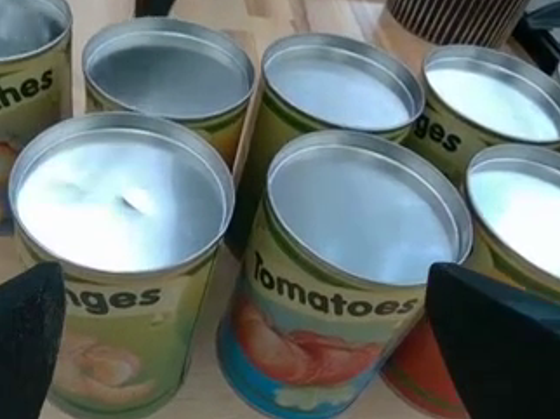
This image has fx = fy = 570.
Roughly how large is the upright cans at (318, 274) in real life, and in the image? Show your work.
Actual size ≈ 11.9 cm
Edge pixels: (233, 388), (410, 153)
Size in the image = √((410 - 233)² + (388 - 153)²) = 294 px
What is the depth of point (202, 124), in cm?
20.9
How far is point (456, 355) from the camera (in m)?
0.097
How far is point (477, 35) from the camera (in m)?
0.531
